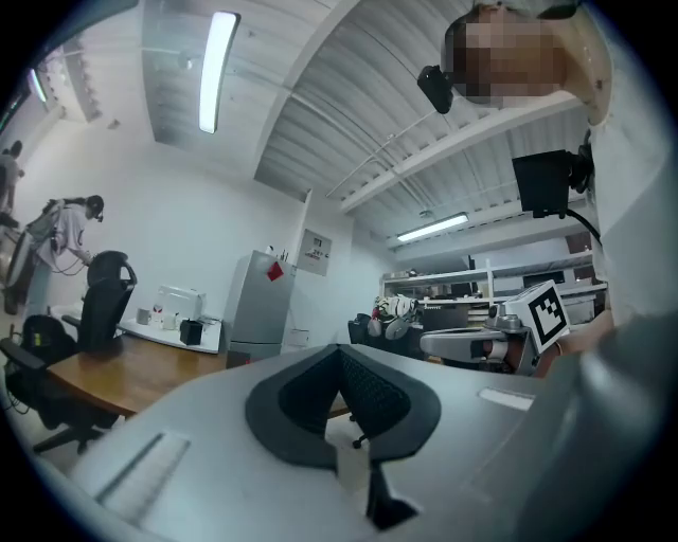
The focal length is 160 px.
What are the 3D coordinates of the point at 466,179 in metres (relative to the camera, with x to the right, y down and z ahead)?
(1.771, -1.244, 1.703)

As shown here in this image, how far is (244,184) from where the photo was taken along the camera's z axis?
194.1cm

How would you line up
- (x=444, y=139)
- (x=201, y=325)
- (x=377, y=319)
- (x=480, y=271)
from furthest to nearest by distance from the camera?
(x=480, y=271) > (x=444, y=139) > (x=377, y=319) > (x=201, y=325)

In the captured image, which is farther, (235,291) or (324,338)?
(324,338)

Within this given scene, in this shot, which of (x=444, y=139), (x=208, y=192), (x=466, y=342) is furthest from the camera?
(x=208, y=192)

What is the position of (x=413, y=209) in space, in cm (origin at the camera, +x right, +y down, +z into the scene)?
(132.9, -106.6, 260.8)

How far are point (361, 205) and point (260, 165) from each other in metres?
1.825

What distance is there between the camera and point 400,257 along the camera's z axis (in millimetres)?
3879

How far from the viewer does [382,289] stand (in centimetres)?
333.4

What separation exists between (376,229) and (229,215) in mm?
2811

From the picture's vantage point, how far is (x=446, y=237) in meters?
3.037

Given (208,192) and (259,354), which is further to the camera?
(208,192)

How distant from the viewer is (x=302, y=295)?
2094 mm

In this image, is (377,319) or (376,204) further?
(376,204)

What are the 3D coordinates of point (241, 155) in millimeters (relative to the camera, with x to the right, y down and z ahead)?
(-1384, -1608, 1767)

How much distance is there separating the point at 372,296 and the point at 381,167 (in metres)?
2.332

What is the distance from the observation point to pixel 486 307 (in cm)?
179.7

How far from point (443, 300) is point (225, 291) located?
3084 millimetres

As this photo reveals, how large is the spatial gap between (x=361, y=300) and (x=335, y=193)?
1.988m

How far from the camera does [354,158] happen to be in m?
1.840

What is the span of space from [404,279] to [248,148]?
3.358 metres

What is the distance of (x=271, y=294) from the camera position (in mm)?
1487

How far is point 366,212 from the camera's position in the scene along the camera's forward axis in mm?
2935
